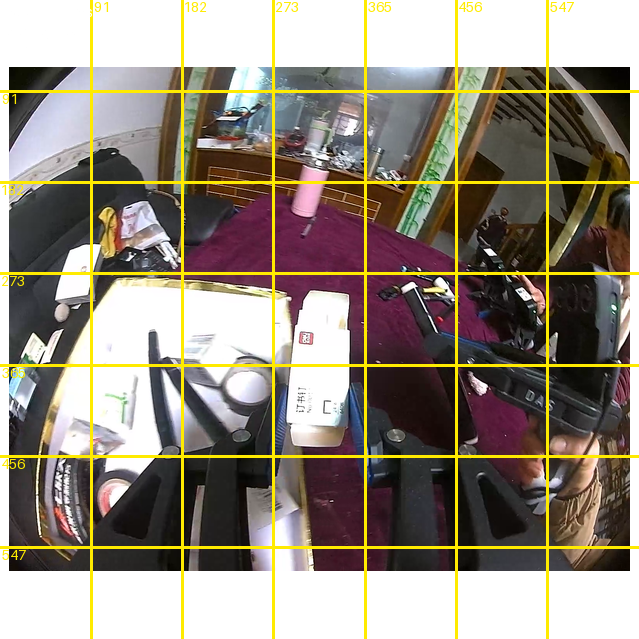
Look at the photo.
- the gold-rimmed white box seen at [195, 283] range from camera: 25.3 centimeters
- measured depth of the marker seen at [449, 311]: 45.9 centimeters
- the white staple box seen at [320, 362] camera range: 12.3 centimeters
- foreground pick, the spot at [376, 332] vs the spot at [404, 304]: the spot at [376, 332]
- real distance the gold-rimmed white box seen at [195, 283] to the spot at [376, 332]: 26.1 centimeters
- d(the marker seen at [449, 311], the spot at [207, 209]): 114.0 centimeters
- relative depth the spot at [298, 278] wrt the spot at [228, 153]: -56.2 centimeters
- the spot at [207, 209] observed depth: 99.5 centimeters
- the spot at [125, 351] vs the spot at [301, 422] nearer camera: the spot at [301, 422]
